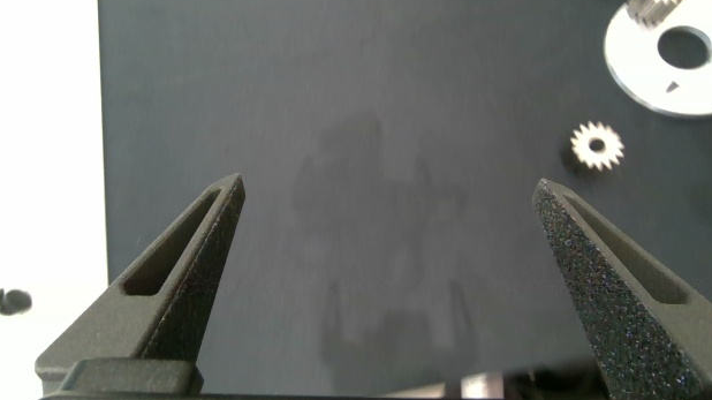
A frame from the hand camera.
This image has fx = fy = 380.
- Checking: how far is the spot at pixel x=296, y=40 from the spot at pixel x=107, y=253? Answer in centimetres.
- 29.5 cm
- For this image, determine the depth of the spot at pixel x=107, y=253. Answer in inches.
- 14.7 in
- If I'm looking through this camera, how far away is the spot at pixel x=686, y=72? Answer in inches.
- 13.9 in
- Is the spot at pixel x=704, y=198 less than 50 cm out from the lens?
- yes
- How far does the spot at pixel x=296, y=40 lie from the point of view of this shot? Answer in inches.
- 16.1 in
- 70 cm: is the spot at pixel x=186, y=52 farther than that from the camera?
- no
